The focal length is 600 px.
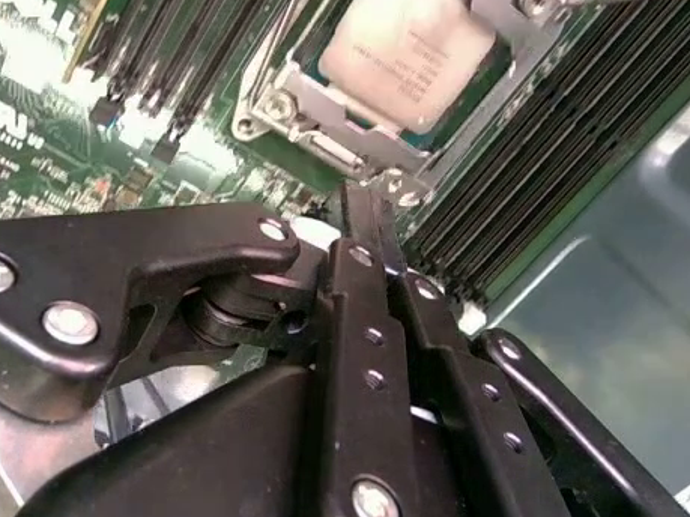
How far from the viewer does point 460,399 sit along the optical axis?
0.302ft

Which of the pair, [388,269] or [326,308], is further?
[388,269]

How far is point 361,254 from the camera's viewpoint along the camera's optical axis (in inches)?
4.87

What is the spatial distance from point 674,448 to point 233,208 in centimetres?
12.7

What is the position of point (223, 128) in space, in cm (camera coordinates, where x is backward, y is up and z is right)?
(-19.4, 4.3, -4.0)

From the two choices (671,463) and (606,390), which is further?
(606,390)

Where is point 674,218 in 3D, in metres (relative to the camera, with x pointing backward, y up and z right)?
(-0.191, 0.012, 0.103)

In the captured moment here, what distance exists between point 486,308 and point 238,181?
0.10 metres

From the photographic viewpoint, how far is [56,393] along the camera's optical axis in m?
0.06

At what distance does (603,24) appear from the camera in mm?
190

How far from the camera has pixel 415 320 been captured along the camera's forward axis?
11.5 cm

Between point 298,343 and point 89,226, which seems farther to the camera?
point 298,343

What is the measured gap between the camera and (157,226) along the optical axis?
0.311 feet

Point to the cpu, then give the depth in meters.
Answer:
(409, 38), 0.179 meters

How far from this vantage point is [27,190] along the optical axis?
19.8 centimetres

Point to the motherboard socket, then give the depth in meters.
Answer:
[283,89], 0.185 meters

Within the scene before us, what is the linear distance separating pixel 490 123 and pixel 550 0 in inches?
1.59

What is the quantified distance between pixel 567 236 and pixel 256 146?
118 millimetres

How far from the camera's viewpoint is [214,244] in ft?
0.33
